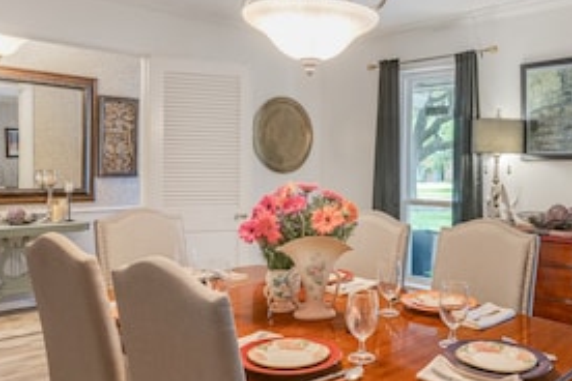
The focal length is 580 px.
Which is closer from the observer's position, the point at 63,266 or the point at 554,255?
the point at 63,266

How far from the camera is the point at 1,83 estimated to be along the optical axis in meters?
5.48

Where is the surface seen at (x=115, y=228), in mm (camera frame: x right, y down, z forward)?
(-740, 168, 2728)

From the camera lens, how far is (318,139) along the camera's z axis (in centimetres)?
529

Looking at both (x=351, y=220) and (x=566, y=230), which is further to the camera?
(x=566, y=230)

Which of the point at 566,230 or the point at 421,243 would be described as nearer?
the point at 566,230

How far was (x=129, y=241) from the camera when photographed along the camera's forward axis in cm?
275

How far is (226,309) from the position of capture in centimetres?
112

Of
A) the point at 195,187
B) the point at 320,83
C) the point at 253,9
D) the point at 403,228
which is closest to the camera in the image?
the point at 253,9

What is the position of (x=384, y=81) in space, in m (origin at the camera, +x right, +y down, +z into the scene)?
(0.83, -0.90, 4.68)

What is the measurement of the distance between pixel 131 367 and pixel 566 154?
125 inches

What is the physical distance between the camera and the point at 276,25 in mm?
2017

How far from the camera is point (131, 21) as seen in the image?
13.9 feet

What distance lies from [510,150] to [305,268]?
7.40ft

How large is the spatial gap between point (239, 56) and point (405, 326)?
3.38 metres

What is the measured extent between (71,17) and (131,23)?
0.41 m

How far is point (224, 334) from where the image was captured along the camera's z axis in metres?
1.12

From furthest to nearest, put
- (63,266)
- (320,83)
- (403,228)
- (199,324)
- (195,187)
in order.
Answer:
(320,83), (195,187), (403,228), (63,266), (199,324)

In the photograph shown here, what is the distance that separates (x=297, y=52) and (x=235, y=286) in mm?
1005

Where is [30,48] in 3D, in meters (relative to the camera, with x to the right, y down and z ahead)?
(-2.25, -1.28, 5.57)

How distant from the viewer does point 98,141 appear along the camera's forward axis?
19.6 feet

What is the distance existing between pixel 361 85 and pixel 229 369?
13.6 ft

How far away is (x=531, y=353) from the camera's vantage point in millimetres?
1500
